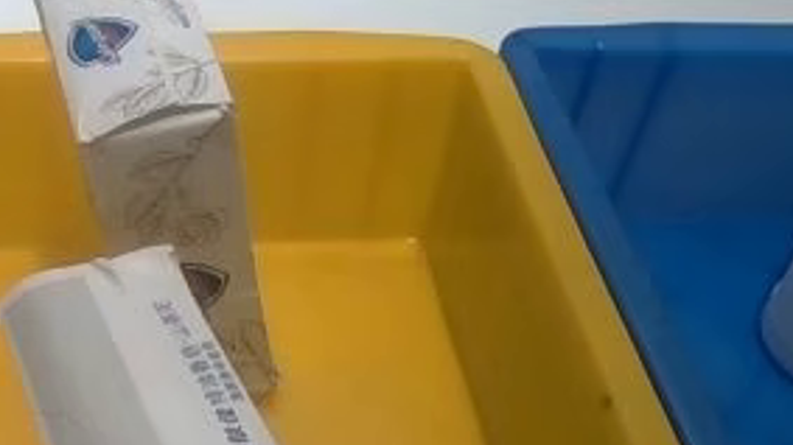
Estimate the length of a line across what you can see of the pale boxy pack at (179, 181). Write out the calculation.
Actual size ≈ 3.2 cm
Endpoints: (96, 206), (239, 165)
Apparent size = √((239 − 96)² + (206 − 165)²) = 149 px
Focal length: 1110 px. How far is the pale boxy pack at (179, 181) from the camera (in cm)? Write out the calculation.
Depth = focal length × actual size / apparent size = 1110 × 3.2 / 149 = 23.8 cm
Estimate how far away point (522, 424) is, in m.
0.283
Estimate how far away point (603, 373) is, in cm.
23.8
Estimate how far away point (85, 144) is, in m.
0.230
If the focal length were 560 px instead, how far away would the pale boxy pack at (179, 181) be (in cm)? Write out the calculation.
Depth = focal length × actual size / apparent size = 560 × 3.2 / 149 = 12.0 cm
